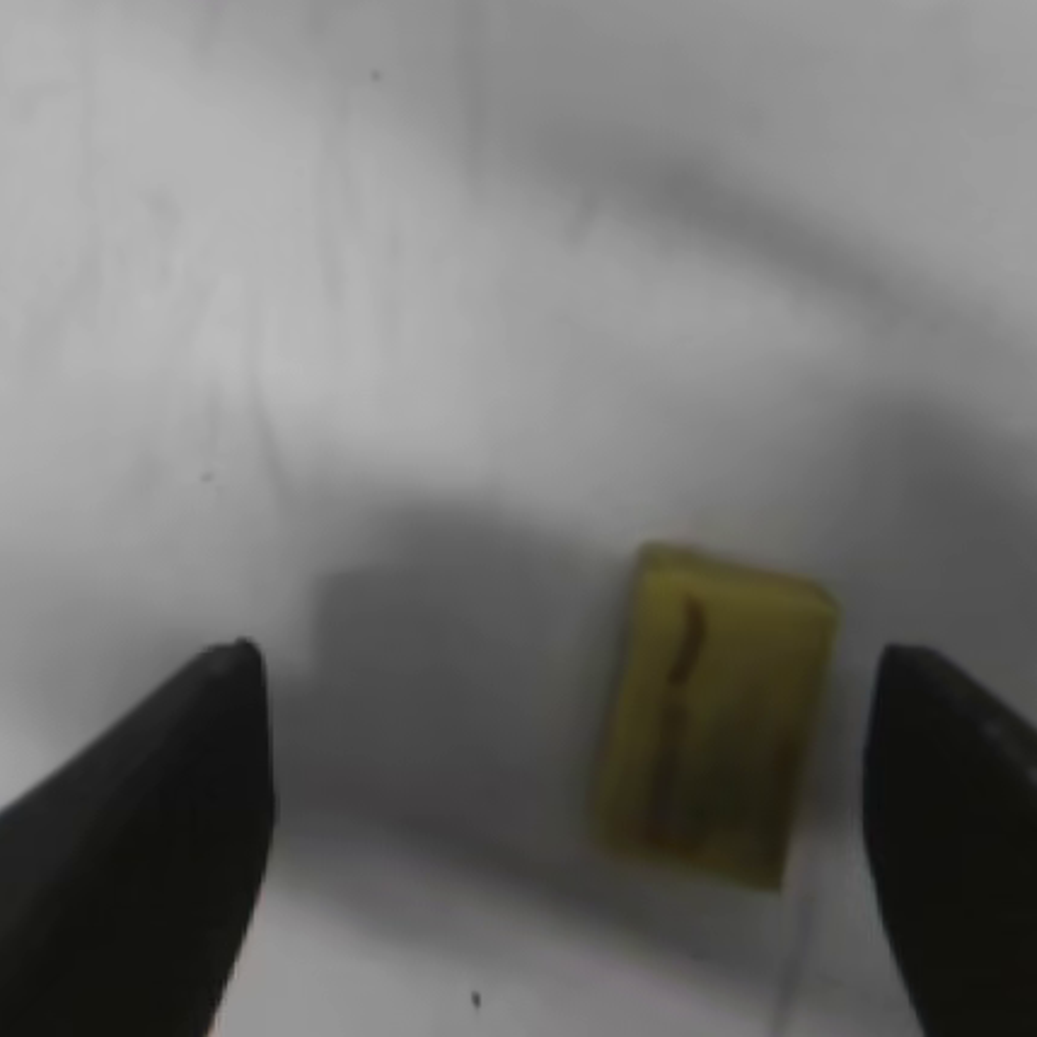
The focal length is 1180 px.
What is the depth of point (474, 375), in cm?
13.6
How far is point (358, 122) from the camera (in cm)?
13.3
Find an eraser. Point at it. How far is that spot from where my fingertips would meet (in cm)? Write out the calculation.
Where the fingertips would meet: pixel (559, 724), depth ≈ 12.0 cm
Eraser: pixel (711, 714), depth ≈ 12.9 cm
Ahead = object depth − fingertip depth = 12.9 − 12.0 = 0.9 cm
Right of the fingertips ≈ 1.7 cm
Down from the fingertips ≈ 0.1 cm
Distance = √(ahead² + right² + down²) = √(0.9² + 1.7² + 0.1²) = 1.9 cm
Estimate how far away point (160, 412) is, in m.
0.14
